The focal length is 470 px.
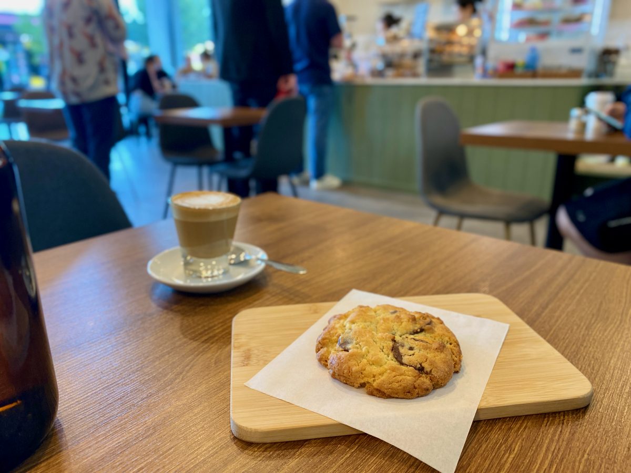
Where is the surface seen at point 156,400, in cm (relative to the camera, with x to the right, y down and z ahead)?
(-14, 14, 41)

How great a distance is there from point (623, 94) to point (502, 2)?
2685mm

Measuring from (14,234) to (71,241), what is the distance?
75cm

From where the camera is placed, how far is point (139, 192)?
4.24 meters

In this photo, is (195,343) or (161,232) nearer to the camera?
(195,343)

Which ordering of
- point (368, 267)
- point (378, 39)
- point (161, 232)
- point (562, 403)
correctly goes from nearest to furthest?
point (562, 403) → point (368, 267) → point (161, 232) → point (378, 39)

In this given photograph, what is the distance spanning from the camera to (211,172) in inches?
115

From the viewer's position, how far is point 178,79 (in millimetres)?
6312

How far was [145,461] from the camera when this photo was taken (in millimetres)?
340

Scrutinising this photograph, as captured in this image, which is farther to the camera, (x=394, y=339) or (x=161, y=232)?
(x=161, y=232)

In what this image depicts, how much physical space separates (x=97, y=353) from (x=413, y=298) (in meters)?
0.36

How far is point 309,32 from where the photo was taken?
12.8ft

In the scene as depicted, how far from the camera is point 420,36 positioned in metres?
5.02

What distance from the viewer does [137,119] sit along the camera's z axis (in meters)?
6.86

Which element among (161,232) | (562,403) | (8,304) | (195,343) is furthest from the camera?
(161,232)

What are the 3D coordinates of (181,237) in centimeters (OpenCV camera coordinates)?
(-18, 0, 63)

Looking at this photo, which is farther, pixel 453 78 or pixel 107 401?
pixel 453 78

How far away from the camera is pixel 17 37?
609 cm

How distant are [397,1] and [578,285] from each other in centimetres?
548

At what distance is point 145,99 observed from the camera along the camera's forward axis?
6641 mm

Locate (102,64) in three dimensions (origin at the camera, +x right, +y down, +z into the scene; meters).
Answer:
(-1.22, -0.99, 2.68)

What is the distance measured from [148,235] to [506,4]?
4361 millimetres

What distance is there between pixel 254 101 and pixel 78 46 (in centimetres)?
118
